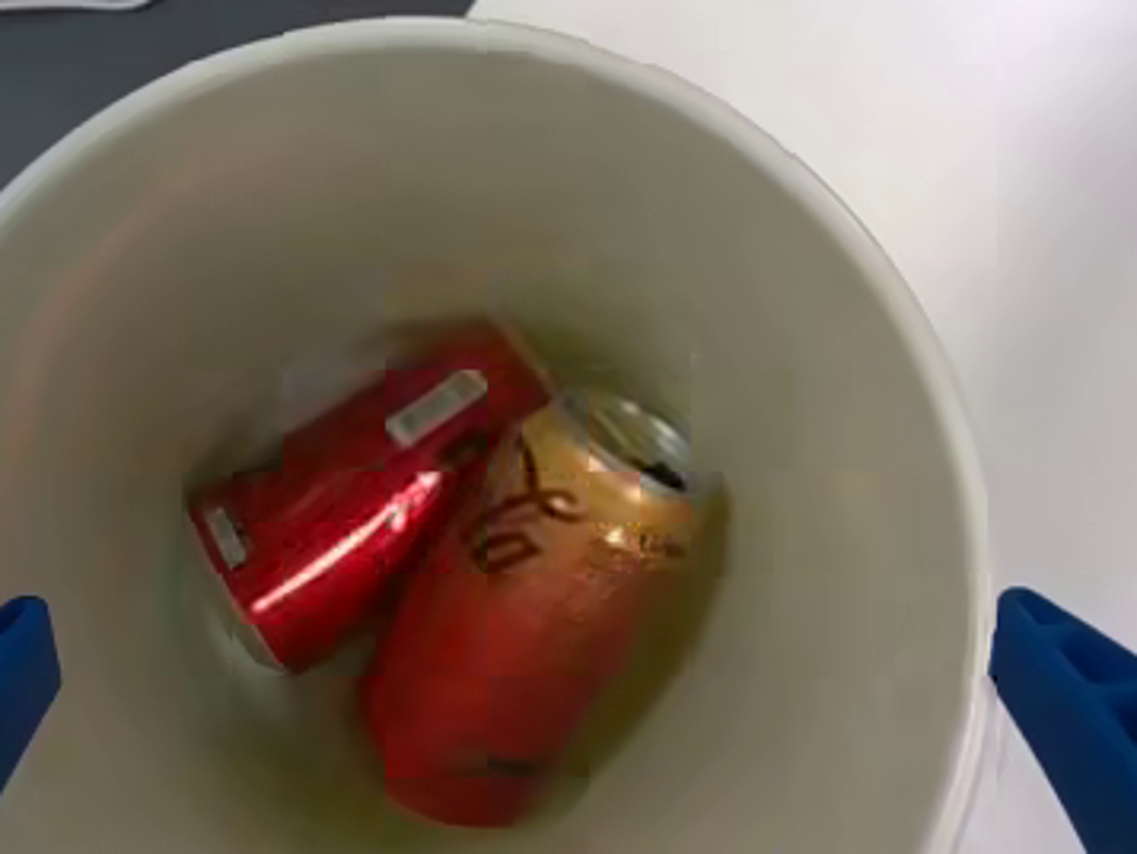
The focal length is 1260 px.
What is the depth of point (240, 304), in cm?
33.2
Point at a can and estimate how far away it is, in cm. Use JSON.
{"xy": [552, 575], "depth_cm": 34.8}
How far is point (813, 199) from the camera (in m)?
0.232
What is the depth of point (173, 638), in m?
0.355
